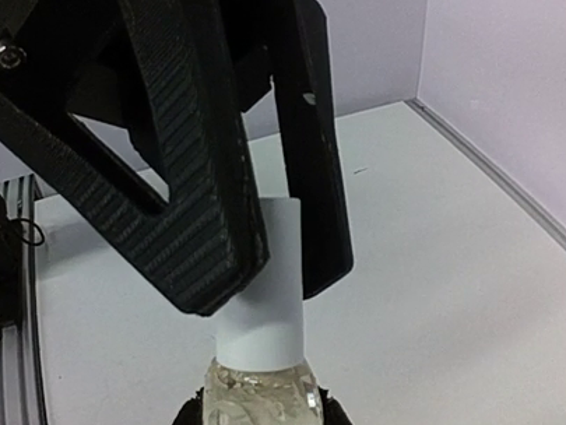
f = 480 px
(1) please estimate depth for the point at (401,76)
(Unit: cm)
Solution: roughly 90.1 cm
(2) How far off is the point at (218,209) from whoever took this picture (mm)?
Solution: roughly 68 mm
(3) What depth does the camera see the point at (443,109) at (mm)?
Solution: roughly 879 mm
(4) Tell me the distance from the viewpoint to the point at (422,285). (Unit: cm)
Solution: roughly 59.0 cm
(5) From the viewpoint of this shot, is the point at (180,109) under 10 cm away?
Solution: yep
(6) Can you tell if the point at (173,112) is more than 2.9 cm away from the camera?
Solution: yep
